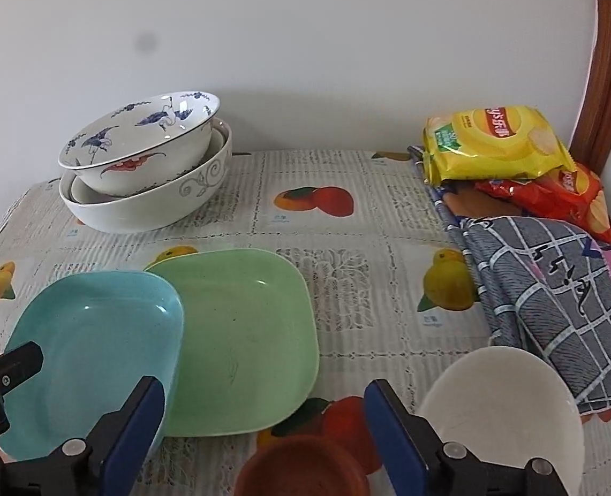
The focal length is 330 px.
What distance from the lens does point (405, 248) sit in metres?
0.298

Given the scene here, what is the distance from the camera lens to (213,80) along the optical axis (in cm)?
37.8

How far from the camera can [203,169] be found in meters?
0.277

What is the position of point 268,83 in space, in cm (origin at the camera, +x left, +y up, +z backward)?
(4.2, 21.5, -38.8)

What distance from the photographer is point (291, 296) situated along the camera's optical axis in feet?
0.813

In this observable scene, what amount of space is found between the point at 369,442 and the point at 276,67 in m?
0.410

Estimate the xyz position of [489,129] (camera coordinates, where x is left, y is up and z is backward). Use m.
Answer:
(-0.215, 0.143, -0.325)

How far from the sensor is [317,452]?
0.154m

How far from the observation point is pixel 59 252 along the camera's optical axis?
11.72 inches

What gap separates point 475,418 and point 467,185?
11.19 inches

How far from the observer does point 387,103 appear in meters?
0.413

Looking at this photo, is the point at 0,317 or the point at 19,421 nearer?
the point at 19,421

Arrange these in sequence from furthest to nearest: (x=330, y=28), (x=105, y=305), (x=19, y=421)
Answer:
(x=330, y=28), (x=105, y=305), (x=19, y=421)

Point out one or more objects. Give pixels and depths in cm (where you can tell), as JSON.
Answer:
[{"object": "plain white bowl", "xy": [507, 413], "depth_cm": 17.7}, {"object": "checked blue cloth", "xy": [566, 296]}, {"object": "square green plastic plate", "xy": [246, 340], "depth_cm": 23.2}]

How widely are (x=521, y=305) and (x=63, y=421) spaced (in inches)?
13.04

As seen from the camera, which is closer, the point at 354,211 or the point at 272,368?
the point at 272,368

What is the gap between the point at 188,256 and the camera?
25.1 cm

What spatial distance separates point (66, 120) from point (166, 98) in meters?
0.178
